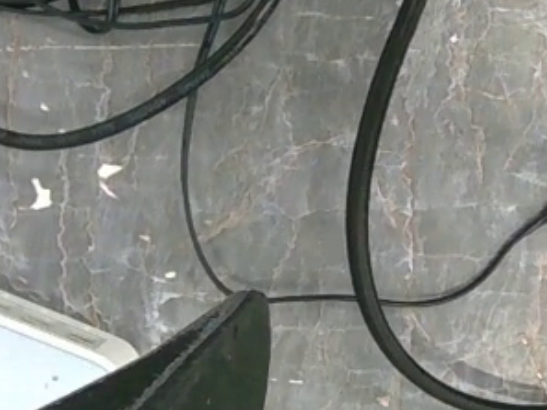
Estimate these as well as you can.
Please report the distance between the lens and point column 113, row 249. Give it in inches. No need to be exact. 12 in
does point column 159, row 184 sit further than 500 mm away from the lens no
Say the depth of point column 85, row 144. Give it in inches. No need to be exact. 12 in
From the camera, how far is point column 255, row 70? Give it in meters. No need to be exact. 0.29 m
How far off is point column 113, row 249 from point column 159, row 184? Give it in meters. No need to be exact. 0.03 m
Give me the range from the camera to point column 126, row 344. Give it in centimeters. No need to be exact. 30 cm
